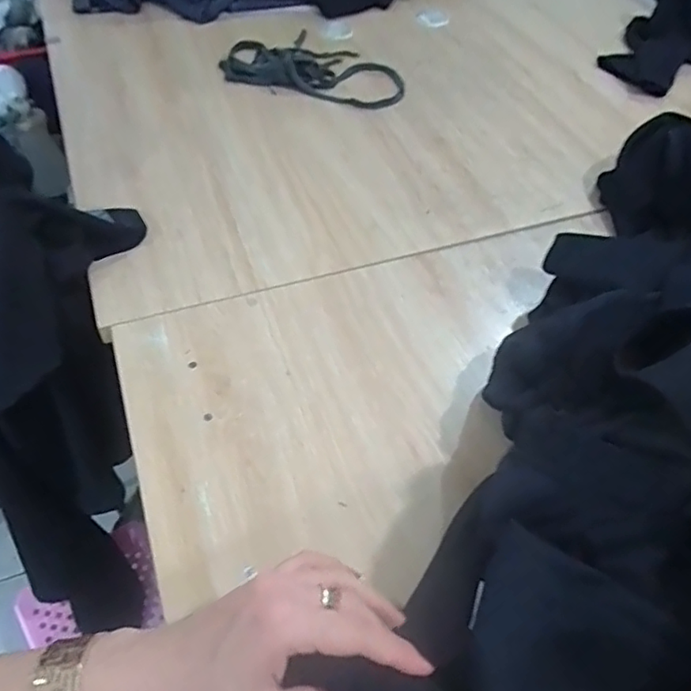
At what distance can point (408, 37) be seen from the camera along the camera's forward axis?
106.7 cm

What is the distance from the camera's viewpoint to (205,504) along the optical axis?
0.516 m

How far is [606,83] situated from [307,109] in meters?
0.504

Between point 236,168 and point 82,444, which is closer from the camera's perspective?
point 82,444

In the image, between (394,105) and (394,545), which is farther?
(394,105)

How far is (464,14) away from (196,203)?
2.381 ft

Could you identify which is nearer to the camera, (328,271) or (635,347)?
(635,347)

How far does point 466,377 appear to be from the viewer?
620 mm

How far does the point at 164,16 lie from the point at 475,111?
59.7 cm

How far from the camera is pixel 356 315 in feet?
2.179

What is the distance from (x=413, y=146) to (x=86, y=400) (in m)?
0.542

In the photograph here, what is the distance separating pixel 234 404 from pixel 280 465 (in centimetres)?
8.0

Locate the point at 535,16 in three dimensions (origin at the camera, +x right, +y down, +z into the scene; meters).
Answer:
(0.361, -0.624, 1.132)

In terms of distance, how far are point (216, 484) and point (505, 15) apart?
104.5cm

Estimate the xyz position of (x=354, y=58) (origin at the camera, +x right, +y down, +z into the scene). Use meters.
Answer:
(0.015, -0.485, 1.008)

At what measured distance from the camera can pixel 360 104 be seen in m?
0.926

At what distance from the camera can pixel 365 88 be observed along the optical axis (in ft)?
3.091

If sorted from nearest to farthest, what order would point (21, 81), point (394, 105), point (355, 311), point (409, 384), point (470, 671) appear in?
point (470, 671) → point (409, 384) → point (355, 311) → point (394, 105) → point (21, 81)

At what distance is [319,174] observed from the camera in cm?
79.6

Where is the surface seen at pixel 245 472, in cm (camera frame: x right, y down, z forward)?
(-9.0, 11.4, 53.8)

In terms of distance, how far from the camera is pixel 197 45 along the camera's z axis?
1.001 meters

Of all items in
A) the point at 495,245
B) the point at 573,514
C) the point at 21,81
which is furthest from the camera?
the point at 21,81

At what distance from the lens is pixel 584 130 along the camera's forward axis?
893 millimetres
